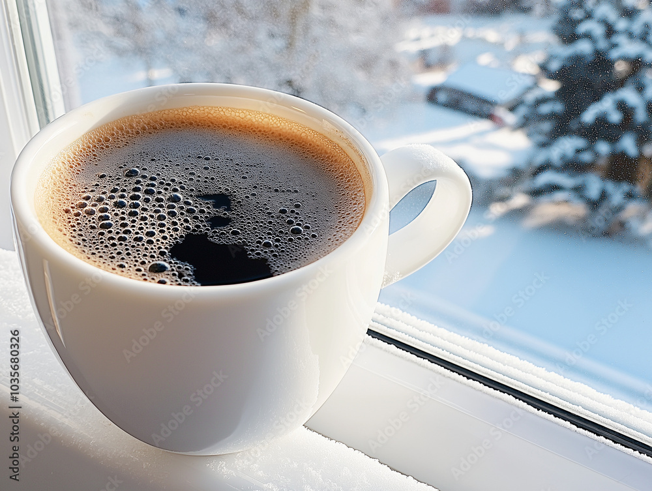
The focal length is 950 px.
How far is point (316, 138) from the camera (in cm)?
25.5
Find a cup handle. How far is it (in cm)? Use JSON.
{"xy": [435, 211], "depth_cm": 26.1}
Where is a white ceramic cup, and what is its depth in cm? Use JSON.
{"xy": [226, 328], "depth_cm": 20.7}
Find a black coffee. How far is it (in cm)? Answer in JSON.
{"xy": [200, 197], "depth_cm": 24.4}
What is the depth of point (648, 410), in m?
0.297
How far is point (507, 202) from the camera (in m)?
0.307
